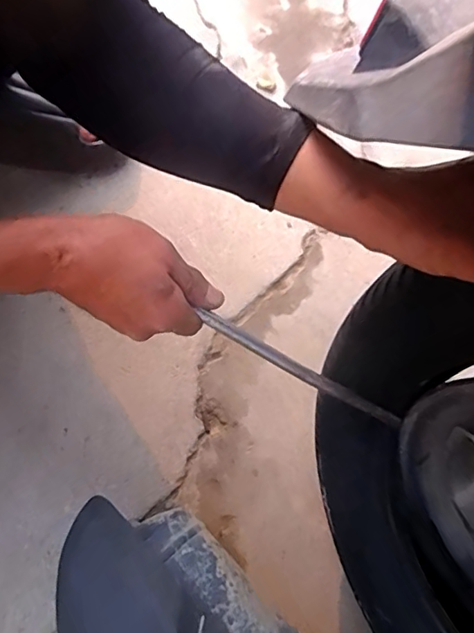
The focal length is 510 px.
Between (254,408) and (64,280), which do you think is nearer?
(64,280)

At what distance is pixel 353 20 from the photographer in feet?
2.552

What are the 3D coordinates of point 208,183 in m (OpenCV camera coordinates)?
(-0.021, -0.089, 0.362)

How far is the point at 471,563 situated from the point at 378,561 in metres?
0.084

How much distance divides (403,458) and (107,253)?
28.1cm

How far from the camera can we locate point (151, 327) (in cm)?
35.6

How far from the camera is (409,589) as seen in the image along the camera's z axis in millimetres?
393

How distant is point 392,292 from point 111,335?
0.937ft

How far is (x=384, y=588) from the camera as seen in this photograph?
0.408 m

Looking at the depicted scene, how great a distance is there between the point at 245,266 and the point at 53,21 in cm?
33.8

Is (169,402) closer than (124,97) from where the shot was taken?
No

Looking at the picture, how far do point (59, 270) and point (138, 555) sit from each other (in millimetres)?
207

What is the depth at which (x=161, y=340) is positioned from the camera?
1.816 feet

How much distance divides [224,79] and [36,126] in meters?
0.335

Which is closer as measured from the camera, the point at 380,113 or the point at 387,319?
the point at 380,113

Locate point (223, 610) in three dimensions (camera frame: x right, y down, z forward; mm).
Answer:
(-10, 219, 362)

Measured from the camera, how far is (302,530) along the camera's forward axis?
0.521 metres

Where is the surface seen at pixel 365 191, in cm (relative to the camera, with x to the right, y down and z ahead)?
(7.2, -7.0, 31.1)

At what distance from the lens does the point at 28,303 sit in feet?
1.733

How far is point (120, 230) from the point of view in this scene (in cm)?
33.4

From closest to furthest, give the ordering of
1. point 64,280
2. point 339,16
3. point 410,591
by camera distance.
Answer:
point 64,280
point 410,591
point 339,16

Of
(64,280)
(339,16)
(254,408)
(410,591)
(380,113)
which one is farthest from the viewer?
(339,16)

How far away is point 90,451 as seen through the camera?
0.498m
